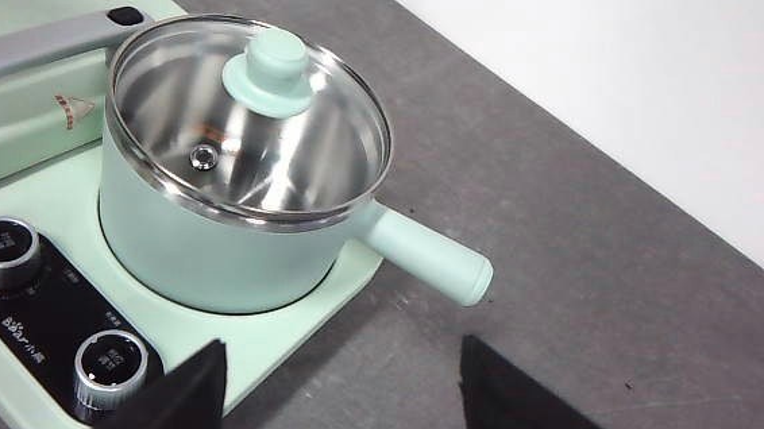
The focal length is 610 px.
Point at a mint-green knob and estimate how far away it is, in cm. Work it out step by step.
Location: (265, 78)
Edge pixels: (247, 47), (304, 108)
Apparent size = sqrt((304 - 247)**2 + (108 - 47)**2) = 83 px
True size ~ 4.3 cm
Depth = focal length * true size / apparent size = 610 * 4.3 / 83 = 31.6 cm
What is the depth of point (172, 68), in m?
0.353
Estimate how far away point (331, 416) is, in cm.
39.2
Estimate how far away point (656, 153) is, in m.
0.687
